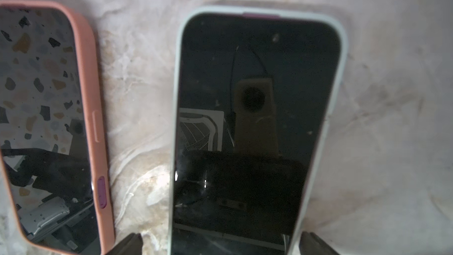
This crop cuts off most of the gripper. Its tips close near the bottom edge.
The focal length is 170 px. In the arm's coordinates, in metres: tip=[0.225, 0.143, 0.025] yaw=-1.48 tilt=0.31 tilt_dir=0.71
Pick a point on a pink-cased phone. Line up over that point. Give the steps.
Pink-cased phone: at (89, 108)
Where the gripper would land: (226, 231)
Error right in the image ≈ -0.075 m
Error up in the image ≈ 0.068 m
Image right, in the arm's axes = (cos(yaw), sin(yaw)) = (cos(-1.48), sin(-1.48)) = (0.091, -0.996)
Image up, in the arm's axes = (-sin(yaw), cos(yaw)) = (0.996, 0.091)
Move = error right × image right + error up × image up = -0.075 × (0.091, -0.996) + 0.068 × (0.996, 0.091) = (0.061, 0.081) m
New position = tip + move = (0.225, 0.143) + (0.061, 0.081) = (0.286, 0.224) m
Distance to move = √(0.061² + 0.081²) = 0.101 m
Lined up to begin with (within 0.02 m)? 0.101 ≥ 0.02, so no
